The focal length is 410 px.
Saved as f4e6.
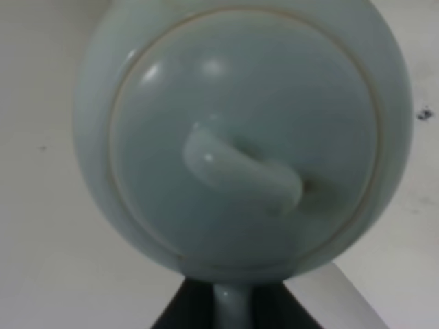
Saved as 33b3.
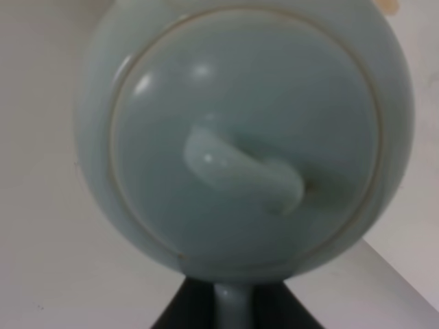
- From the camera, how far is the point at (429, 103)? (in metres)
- The point at (429, 103) appears at a camera distance of 0.228 m.
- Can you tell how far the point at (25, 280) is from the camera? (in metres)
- The distance between the camera and the point at (25, 280) comes out to 0.324 m.
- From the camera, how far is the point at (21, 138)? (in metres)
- Relative to the camera, the point at (21, 138) sits at a depth of 0.314 m.
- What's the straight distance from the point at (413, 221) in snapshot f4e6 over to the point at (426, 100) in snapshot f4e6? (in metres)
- The Euclidean distance from the point at (413, 221) in snapshot f4e6 to the point at (426, 100) in snapshot f4e6 measures 0.129 m.
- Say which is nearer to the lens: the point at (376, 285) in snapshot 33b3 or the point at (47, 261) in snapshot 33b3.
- Of the two, the point at (376, 285) in snapshot 33b3 and the point at (47, 261) in snapshot 33b3, the one nearest the camera is the point at (47, 261) in snapshot 33b3.
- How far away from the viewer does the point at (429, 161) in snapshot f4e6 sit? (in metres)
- From the lens, the point at (429, 161) in snapshot f4e6 is about 0.244 m away.
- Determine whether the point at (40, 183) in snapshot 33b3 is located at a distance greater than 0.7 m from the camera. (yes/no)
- no
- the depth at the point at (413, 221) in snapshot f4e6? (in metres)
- The point at (413, 221) in snapshot f4e6 is at a depth of 0.307 m.
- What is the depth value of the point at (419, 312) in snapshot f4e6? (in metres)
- The distance between the lens and the point at (419, 312) in snapshot f4e6 is 0.422 m.
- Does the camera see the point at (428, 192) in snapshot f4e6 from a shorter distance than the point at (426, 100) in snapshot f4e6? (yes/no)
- no
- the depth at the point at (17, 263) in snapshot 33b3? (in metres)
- The scene depth at the point at (17, 263) in snapshot 33b3 is 0.320 m.
